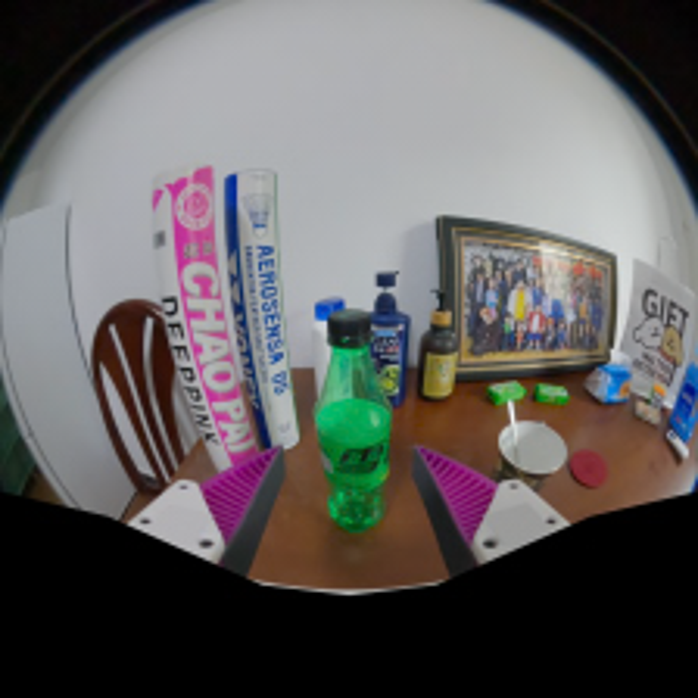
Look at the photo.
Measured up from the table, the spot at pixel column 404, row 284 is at 0.20 m.
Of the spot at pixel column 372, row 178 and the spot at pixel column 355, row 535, the spot at pixel column 355, row 535 is lower.
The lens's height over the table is 0.30 m.
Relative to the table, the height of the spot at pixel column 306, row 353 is 0.04 m.
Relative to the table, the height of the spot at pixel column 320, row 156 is 0.50 m.
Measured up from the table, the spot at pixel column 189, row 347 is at 0.22 m.
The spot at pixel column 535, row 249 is 0.30 m above the table.
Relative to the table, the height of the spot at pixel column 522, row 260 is 0.27 m.
